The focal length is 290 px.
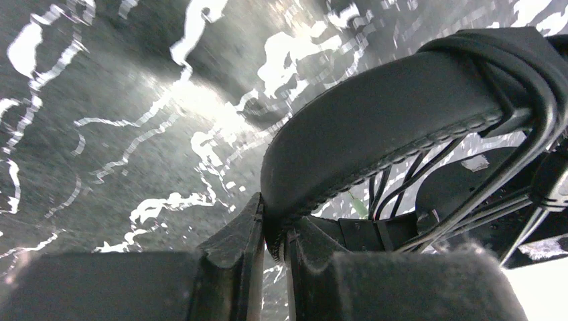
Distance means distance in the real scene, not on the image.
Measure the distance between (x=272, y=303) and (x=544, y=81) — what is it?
1.330ft

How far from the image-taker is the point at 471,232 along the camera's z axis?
0.555 feet

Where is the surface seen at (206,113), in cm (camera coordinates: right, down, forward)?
(-4.7, -3.3, 18.8)

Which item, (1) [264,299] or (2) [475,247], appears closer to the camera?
(2) [475,247]

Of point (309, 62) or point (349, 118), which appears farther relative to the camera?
point (309, 62)

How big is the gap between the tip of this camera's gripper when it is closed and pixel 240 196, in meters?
0.103

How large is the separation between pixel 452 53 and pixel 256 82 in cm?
12.2

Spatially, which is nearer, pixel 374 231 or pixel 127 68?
pixel 127 68

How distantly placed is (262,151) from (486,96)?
162mm

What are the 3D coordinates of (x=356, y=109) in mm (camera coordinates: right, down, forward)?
(23, -16, 86)

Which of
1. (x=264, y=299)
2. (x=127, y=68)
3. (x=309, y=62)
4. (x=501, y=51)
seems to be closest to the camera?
(x=501, y=51)

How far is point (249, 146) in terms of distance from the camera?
0.711 ft

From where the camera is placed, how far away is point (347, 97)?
8.9cm

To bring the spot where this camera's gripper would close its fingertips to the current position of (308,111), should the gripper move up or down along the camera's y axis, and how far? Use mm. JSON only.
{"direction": "up", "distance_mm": 35}

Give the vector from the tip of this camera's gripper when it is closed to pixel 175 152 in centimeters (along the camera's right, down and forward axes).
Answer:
(-6.8, -2.5, 4.9)

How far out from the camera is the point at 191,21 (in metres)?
0.151

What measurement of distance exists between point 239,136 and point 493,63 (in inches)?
6.15

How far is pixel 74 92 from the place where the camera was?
0.506 ft

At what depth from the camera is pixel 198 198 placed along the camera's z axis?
0.763 feet

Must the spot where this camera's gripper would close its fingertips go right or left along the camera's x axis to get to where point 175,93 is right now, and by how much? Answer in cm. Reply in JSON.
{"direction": "left", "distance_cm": 5.9}

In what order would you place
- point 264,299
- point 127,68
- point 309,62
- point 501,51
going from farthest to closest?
point 264,299, point 309,62, point 127,68, point 501,51

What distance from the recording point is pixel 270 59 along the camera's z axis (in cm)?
17.9

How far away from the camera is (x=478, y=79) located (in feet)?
0.257

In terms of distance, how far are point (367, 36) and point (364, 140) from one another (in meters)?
0.138

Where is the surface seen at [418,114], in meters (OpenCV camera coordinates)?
(0.038, -0.013, 0.078)

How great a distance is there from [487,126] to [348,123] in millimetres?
36

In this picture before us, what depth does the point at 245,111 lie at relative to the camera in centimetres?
19.6
